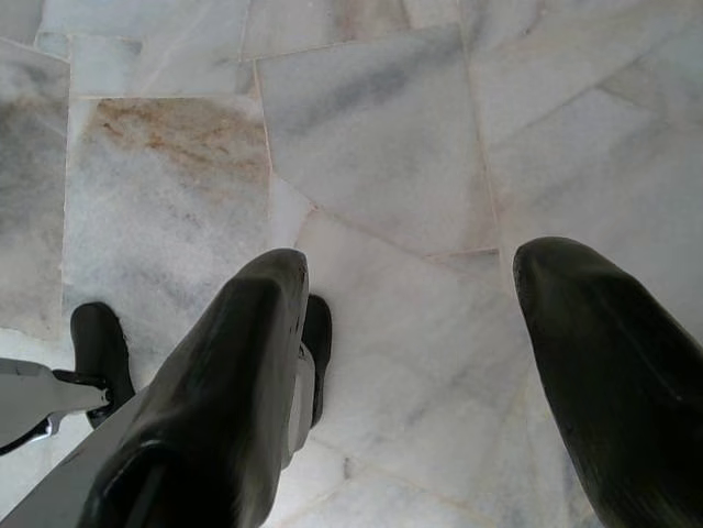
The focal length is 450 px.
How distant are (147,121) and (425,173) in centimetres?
42.3

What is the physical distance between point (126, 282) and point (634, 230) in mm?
752

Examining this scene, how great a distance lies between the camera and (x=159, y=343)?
0.66m

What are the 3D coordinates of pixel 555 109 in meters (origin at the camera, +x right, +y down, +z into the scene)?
(0.297, -0.218, 0.655)

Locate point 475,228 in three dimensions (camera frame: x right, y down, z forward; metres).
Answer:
(0.176, -0.043, 0.649)

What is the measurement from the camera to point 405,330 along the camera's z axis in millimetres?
648

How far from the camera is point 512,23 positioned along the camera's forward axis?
0.66m

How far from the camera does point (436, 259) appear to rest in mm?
648

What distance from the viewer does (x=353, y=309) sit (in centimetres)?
65.1

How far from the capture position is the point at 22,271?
0.67 metres

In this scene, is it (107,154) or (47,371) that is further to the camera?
(107,154)

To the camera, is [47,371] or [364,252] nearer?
[47,371]

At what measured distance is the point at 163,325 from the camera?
661 mm

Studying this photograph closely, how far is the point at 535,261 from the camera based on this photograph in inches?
3.63

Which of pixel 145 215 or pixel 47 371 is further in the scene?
pixel 145 215

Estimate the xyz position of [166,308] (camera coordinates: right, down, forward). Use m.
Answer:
(-0.280, 0.076, 0.661)

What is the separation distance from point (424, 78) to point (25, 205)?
62.9 cm

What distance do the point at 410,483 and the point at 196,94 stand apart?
65.6 centimetres

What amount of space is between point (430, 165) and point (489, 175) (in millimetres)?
88

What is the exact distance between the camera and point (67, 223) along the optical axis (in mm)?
667

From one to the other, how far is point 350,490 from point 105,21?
31.03 inches
